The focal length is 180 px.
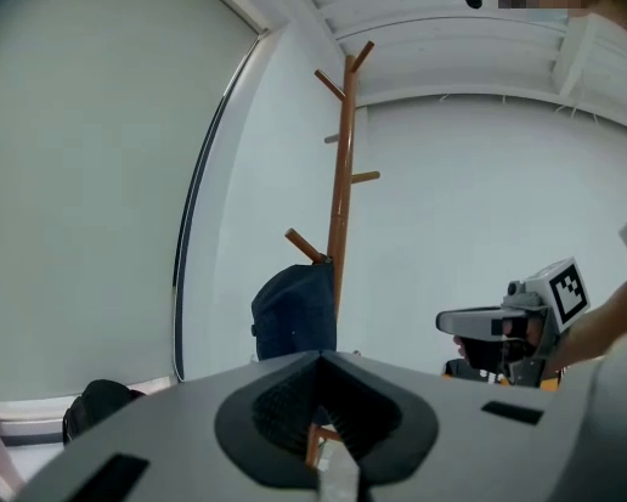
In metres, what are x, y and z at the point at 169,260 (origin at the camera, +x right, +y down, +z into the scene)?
(-0.555, 0.029, 0.604)

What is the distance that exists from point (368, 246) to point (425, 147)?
2.866 feet

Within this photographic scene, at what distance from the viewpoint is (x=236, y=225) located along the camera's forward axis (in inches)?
23.06

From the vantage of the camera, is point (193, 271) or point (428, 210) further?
point (428, 210)

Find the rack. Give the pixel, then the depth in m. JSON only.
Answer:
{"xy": [344, 173], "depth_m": 0.327}

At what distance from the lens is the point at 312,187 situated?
3.175 ft

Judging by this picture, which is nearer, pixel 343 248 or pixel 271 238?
pixel 343 248

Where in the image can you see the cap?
(292, 310)

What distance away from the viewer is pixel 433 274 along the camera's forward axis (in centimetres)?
105.5

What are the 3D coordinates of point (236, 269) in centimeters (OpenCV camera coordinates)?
(-26.2, 6.0, 59.3)

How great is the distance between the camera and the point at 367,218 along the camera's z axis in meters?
1.327

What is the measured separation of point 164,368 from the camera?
0.555 m

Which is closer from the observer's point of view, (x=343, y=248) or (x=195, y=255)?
(x=343, y=248)

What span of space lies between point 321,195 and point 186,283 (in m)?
0.822

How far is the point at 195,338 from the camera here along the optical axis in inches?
22.37

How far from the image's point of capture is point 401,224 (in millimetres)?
1196

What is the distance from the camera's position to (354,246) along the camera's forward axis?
1.299 m

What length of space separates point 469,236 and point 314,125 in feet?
3.835

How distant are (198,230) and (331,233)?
1.812ft
